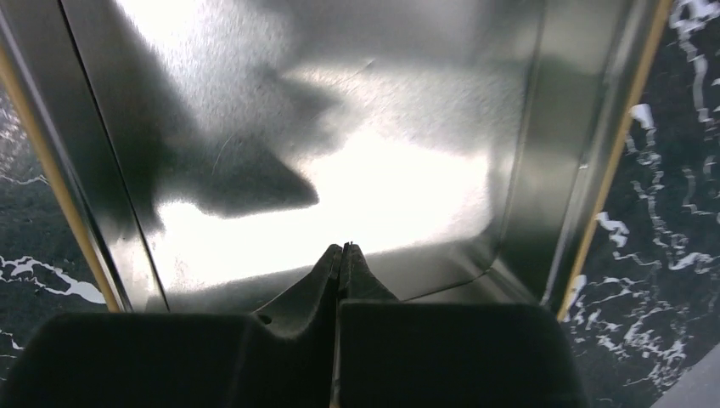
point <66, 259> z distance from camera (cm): 14.6
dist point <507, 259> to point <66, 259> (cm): 21.4
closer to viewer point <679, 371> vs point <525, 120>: point <525, 120>
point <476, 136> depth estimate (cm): 18.2
